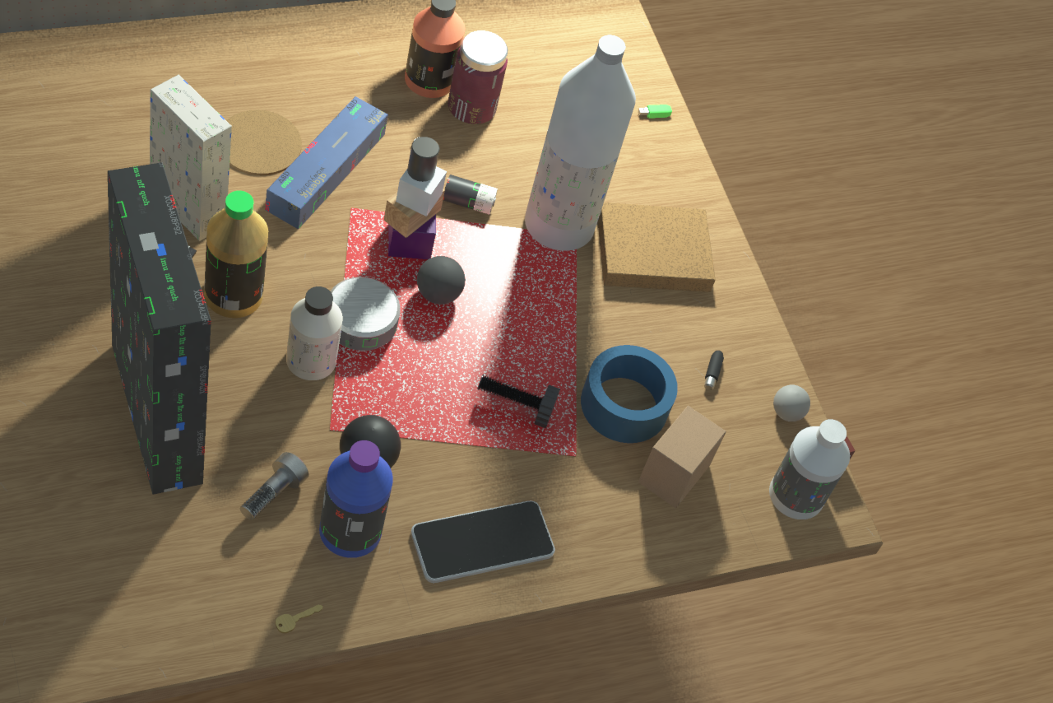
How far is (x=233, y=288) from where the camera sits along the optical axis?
2025 millimetres

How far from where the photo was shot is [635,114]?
7.747 feet

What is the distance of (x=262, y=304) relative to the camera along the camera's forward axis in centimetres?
208.8

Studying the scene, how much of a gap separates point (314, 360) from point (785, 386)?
0.546m

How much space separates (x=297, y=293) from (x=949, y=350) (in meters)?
1.637

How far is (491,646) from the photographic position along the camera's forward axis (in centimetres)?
285.5

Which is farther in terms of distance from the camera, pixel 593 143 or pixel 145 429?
pixel 593 143

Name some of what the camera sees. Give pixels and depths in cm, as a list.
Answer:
- block (420, 192): 206.2 cm
- bolt (281, 478): 192.9 cm

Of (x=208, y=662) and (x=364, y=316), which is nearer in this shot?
(x=208, y=662)

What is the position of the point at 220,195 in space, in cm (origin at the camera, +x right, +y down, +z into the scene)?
(-35.2, -18.0, 208.7)

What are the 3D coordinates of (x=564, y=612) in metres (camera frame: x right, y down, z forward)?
(0.041, 0.280, 1.944)

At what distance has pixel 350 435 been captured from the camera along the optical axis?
1940mm

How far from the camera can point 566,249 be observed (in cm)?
220.6

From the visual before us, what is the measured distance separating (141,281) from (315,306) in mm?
279

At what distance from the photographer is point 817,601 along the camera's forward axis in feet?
9.852

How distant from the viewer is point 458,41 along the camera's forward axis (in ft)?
7.383

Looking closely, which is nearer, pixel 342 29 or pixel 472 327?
pixel 472 327

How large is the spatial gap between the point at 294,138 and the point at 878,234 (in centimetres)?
158.7
